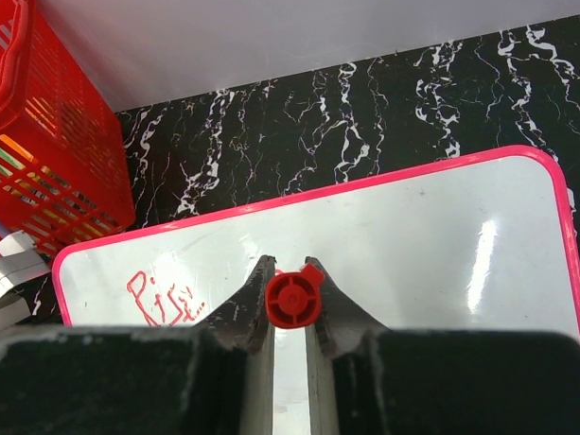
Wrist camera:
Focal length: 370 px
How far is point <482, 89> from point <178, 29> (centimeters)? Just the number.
43.6
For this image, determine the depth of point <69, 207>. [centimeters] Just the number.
45.7
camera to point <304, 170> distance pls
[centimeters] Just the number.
49.1
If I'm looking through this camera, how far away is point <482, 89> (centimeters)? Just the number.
46.8
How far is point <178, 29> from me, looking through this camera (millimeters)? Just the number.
552
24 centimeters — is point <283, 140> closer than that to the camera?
no
